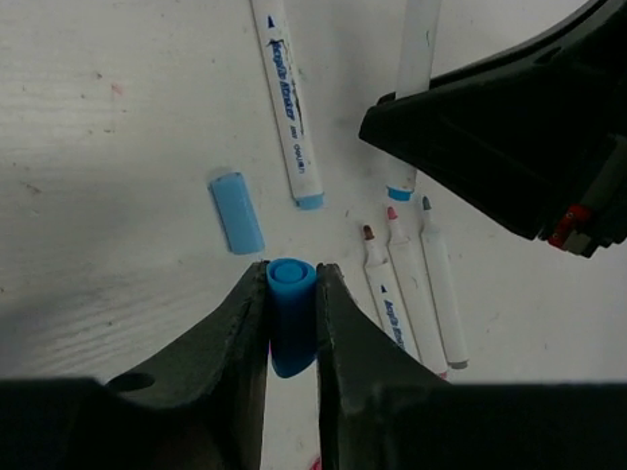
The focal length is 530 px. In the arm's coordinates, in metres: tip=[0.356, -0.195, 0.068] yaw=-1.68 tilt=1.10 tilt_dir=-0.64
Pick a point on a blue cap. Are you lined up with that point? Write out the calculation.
Blue cap: at (291, 279)
Going straight down, the gripper lands at: (190, 257)
Gap right in the image ≈ -0.016 m, ignoring height (the point only appears right of the landing spot because of the viewpoint)
Gap up in the image ≈ 0.001 m
Image right, in the arm's axes = (cos(yaw), sin(yaw)) = (cos(-1.68), sin(-1.68)) = (-0.109, -0.994)
Image up, in the arm's axes = (-sin(yaw), cos(yaw)) = (0.994, -0.109)
Move = gap right × image right + gap up × image up = -0.016 × (-0.109, -0.994) + 0.001 × (0.994, -0.109) = (0.003, 0.016) m
Goal = tip + move = (0.356, -0.195) + (0.003, 0.016) = (0.359, -0.179) m
Length of the move = √(0.003² + 0.016²) = 0.016 m
Lined up (within 0.02 m)? 0.016 < 0.02, so yes
